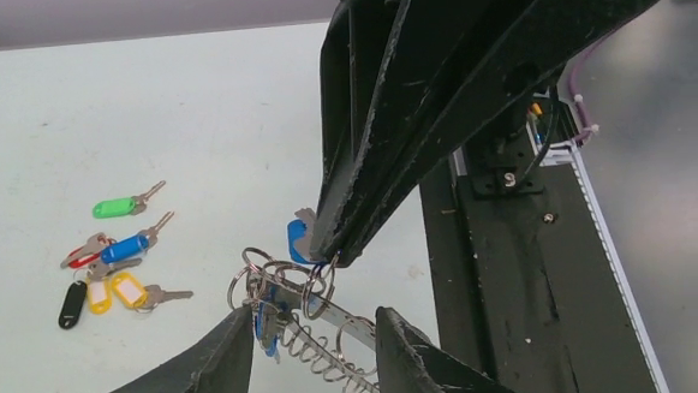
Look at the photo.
[request] Moving the gripper 10 centimetres ahead, are its fingertips left short of the yellow-tagged key at column 125, row 285? Reply YES or NO.
[reply] YES
[request] Should the small silver key at column 141, row 201 be moved right in order to line up with the stationary gripper? Reply YES or NO.
[reply] YES
[request] Which horizontal side of the robot's hand does the yellow-tagged key at column 125, row 285 occupy in the photo?
[reply] left
[request] relative to the small silver key at column 141, row 201, is the yellow-tagged key at column 125, row 285 down or up in the photo
[reply] down
